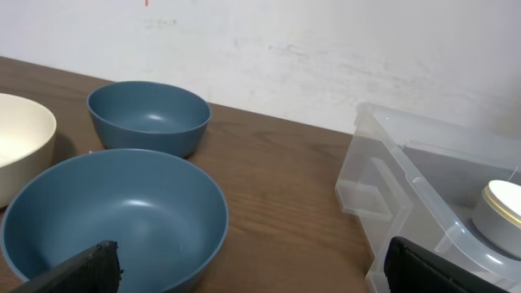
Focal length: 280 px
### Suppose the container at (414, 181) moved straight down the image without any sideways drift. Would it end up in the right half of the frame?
yes

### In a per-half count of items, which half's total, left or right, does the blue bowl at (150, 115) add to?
left

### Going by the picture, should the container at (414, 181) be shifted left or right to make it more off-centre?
right

